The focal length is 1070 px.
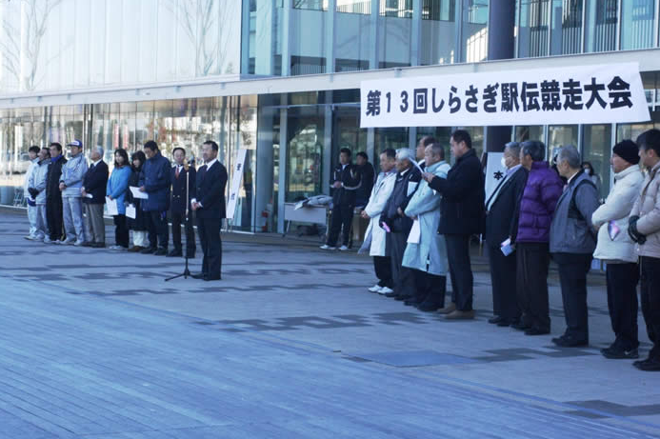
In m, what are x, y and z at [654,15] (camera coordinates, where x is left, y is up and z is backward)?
(-5.70, 3.58, -18.73)

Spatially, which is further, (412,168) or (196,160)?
(196,160)

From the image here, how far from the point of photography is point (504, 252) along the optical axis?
10.9 m

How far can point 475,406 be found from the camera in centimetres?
716

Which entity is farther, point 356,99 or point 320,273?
point 356,99

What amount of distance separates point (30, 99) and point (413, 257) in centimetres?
2481

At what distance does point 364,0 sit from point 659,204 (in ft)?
55.9

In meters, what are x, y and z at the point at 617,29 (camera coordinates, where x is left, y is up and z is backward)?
(-5.23, 3.45, -19.41)

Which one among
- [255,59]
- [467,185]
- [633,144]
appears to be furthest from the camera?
[255,59]

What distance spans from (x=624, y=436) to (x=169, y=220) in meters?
13.9

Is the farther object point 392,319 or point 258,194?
point 258,194

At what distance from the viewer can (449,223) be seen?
38.1 ft

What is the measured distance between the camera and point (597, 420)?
269 inches

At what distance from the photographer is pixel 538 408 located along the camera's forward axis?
717 cm

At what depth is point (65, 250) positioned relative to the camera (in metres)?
19.1

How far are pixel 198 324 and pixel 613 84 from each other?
5548mm

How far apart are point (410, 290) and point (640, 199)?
4.66 m

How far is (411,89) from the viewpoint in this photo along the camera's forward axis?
48.4ft

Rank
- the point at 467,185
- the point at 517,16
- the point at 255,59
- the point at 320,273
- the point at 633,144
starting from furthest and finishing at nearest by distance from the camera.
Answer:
1. the point at 255,59
2. the point at 517,16
3. the point at 320,273
4. the point at 467,185
5. the point at 633,144

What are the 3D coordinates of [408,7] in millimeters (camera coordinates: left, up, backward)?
(-1763, 4796, -24105)

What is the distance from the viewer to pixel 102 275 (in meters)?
14.9

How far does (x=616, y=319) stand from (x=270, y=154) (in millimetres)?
17923

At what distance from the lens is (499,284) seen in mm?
11224
